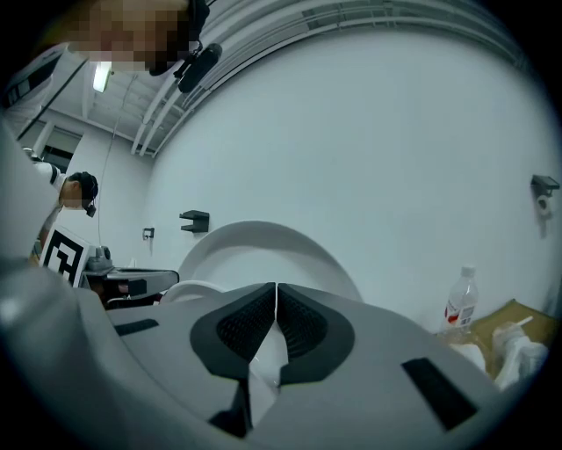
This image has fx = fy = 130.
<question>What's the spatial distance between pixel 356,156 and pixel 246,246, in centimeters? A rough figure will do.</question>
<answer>40 centimeters</answer>
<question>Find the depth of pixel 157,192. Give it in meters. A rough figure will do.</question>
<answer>1.26 meters</answer>
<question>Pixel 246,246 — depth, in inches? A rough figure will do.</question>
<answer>8 inches</answer>
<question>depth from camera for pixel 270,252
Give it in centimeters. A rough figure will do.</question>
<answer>19 centimeters</answer>
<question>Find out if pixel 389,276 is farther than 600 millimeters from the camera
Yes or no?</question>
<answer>no</answer>
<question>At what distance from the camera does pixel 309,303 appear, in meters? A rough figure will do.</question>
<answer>0.07 meters</answer>
